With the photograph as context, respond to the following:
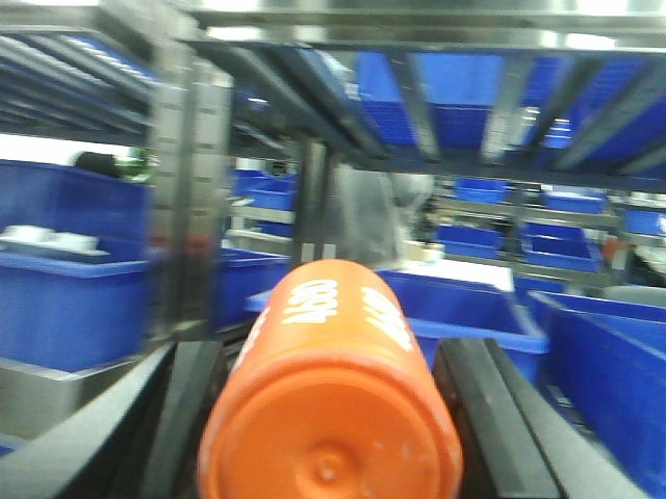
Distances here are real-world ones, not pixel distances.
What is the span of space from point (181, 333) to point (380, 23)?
0.526 meters

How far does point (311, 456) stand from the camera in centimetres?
8.4

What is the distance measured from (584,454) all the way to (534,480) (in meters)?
0.011

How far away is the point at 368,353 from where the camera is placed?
0.086 meters

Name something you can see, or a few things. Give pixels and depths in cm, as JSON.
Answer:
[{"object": "orange cylinder", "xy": [333, 438], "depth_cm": 8.4}]

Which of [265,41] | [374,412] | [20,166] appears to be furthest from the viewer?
[20,166]

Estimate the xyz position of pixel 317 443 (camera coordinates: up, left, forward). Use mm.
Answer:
(-35, 0, 84)

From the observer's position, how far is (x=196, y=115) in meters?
0.761

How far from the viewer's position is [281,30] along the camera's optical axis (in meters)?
0.651

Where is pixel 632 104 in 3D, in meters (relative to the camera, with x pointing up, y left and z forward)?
(0.188, -0.478, 0.768)

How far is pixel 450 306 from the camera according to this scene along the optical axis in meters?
1.117

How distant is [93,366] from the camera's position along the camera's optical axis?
0.723m

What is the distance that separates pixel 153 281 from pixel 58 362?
0.530 feet

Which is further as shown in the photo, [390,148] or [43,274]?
[390,148]

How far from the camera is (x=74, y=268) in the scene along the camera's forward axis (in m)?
0.695

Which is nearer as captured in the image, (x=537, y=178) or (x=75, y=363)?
(x=75, y=363)

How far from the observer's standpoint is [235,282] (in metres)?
1.122
